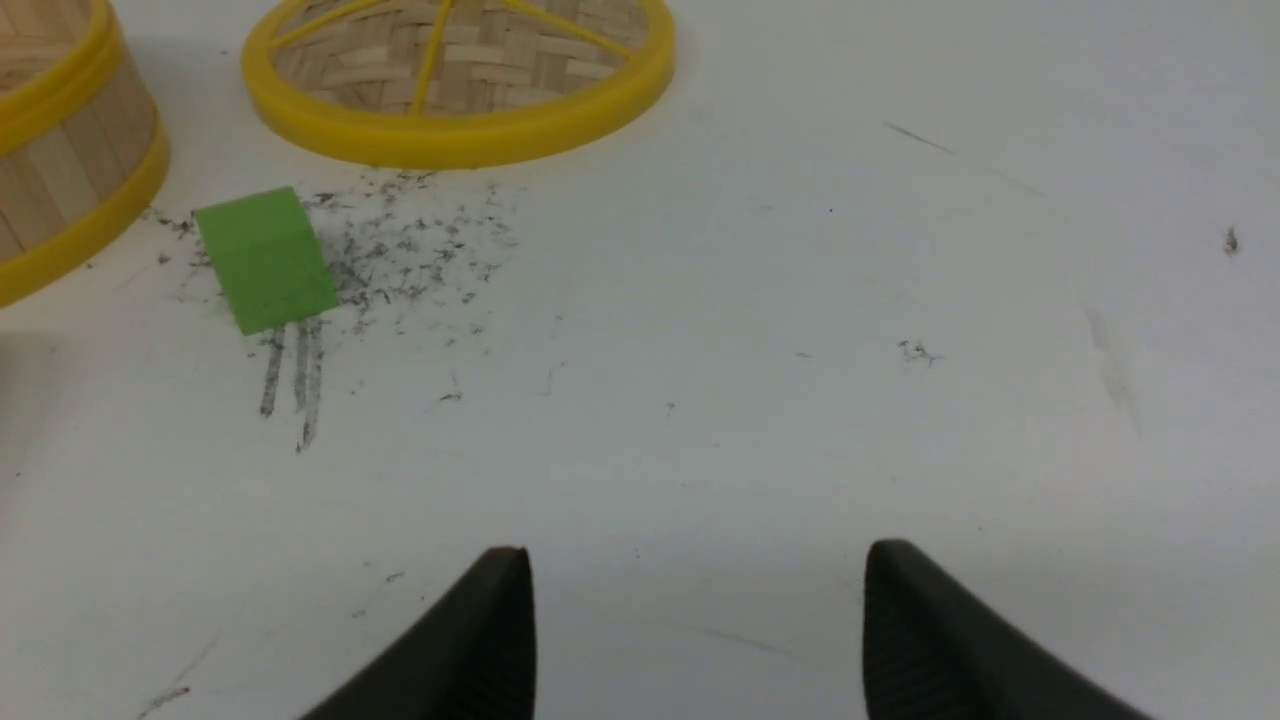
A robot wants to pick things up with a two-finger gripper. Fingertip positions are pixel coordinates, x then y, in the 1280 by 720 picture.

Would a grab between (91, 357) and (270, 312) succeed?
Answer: No

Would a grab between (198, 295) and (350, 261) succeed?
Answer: Yes

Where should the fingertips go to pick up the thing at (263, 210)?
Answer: [[192, 303], [355, 259]]

